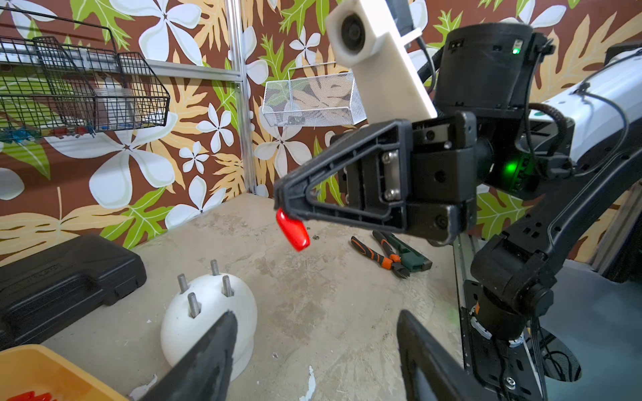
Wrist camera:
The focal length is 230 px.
What side-to-side motion aligns the claw with the protruding screw at <195, 309>?
A: 143 mm to the left B: 143 mm to the right
A: 143 mm to the left
Along the gripper's pointing direction, how far is the fingertip plane from the protruding screw at <195, 309>?
A: 115 mm B: 74 mm
A: 115 mm
